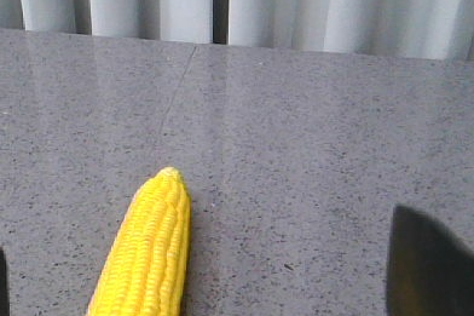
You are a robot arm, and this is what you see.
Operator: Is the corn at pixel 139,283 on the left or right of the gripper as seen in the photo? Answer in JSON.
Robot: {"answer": "left"}
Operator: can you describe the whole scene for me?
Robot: a bright yellow ear of corn lies on a grey, speckled surface with a thin seam running across it. a row of white vertical panels or slats lines the back. dark, blurry gripper fingers poke in at the left and right edges.
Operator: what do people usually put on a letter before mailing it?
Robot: a postage stamp
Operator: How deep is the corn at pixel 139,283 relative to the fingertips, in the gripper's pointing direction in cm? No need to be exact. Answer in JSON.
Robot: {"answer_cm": 17}
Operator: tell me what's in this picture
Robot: a yellow ear of corn is lying on a grey speckled surface, with dark gripper fingers at the edges.
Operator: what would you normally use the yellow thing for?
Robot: it's normally eaten as food, though this one could be a toy version.
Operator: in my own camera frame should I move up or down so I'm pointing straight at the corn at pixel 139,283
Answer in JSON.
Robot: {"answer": "down"}
